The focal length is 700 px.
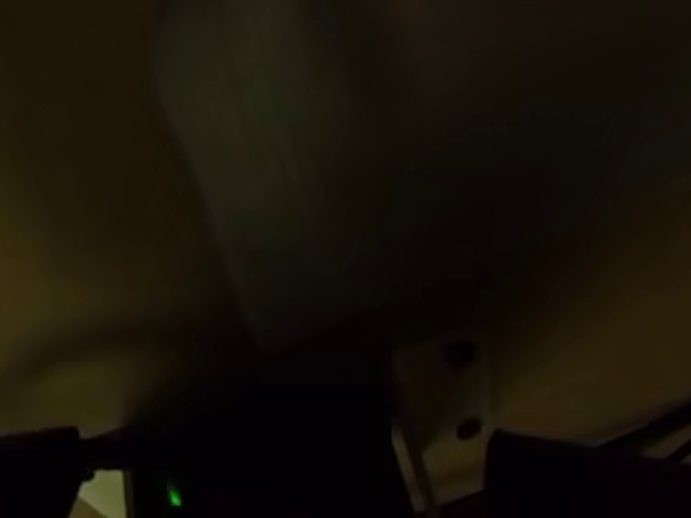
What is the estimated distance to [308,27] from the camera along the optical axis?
3.71 inches

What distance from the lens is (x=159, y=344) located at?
0.451 ft

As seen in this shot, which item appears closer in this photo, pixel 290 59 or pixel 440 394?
pixel 290 59

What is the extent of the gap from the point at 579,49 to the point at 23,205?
0.096 metres

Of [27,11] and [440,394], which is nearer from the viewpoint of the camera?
[27,11]

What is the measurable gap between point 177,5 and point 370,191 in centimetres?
4.6

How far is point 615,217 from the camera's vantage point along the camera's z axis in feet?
0.474

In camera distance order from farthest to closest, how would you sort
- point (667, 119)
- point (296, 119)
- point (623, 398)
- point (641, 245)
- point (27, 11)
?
point (623, 398), point (641, 245), point (667, 119), point (296, 119), point (27, 11)

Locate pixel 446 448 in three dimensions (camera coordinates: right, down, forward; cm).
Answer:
(3.0, 5.5, 19.8)

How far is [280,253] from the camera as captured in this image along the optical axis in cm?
12.0

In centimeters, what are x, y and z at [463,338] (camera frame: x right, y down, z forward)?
(2.8, 1.8, 16.1)

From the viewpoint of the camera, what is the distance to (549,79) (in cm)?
11.2

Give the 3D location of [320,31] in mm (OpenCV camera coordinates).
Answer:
(-3, -32, 95)

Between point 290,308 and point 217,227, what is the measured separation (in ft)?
0.079

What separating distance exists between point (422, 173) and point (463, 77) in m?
0.020

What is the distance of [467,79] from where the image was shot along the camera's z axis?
0.108 m

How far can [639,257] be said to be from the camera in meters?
0.158

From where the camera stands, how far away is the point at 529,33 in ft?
0.343

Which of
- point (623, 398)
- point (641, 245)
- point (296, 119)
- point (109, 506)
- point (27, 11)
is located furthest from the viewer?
point (623, 398)

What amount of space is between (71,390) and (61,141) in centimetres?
6.5

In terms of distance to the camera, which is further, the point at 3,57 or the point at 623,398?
the point at 623,398

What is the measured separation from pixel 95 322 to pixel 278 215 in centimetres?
4.4

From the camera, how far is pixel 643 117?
4.87 inches
